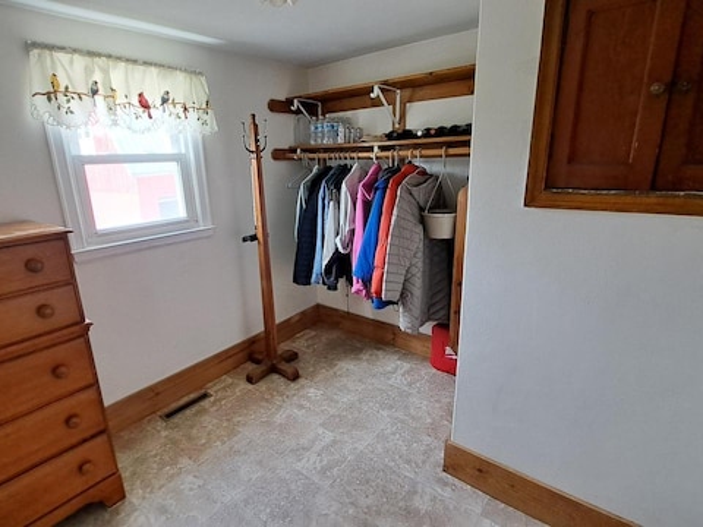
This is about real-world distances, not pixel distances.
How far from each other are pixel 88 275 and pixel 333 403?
4.85ft

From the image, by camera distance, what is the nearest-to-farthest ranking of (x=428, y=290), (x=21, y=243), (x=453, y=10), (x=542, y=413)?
(x=21, y=243), (x=542, y=413), (x=453, y=10), (x=428, y=290)

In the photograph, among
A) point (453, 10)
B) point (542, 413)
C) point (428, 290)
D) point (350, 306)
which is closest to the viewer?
point (542, 413)

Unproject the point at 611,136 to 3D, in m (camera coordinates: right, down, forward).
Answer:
(0.75, -0.37, 1.16)

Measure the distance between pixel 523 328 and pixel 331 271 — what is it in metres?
1.30

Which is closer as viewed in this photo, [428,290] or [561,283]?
[561,283]

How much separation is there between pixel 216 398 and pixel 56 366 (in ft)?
3.55

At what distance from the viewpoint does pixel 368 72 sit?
8.30ft

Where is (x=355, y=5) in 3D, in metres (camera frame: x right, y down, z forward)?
(0.01, -1.14, 1.64)

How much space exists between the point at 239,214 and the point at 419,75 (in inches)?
53.9

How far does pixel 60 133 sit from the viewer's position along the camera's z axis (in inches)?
60.8

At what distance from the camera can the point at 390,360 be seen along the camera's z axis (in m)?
2.66

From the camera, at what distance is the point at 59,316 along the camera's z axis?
1219 millimetres

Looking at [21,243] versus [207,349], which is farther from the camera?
[207,349]

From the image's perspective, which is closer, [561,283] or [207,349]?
[561,283]

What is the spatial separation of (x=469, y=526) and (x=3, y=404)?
172cm

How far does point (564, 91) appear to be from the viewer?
1.18 metres

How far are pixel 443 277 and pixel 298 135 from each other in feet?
4.91

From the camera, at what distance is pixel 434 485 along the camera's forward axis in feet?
5.39

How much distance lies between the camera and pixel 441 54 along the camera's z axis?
2257mm

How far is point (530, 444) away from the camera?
1.50 metres

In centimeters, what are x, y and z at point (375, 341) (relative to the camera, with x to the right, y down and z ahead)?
(17, 61, 293)

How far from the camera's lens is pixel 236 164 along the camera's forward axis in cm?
234
